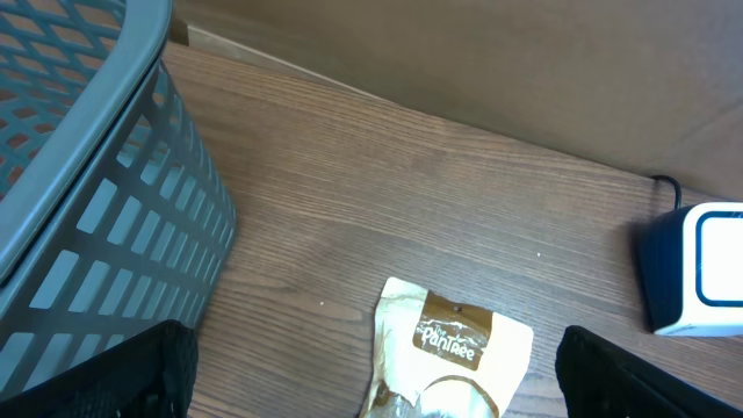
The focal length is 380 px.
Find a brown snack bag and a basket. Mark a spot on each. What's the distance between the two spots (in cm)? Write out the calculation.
Brown snack bag: at (453, 348), depth: about 35.6 cm
Basket: at (117, 208), depth: about 18.6 cm
Difference across the image: about 24.3 cm
Depth difference = 35.6 - 18.6 = 17.0 cm
Straight-line distance = sqrt(difference across the image^2 + depth difference^2) = sqrt(24.3^2 + 17.0^2) = 29.7 cm
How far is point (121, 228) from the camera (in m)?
0.20
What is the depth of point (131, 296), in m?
0.22
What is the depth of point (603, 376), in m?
0.08
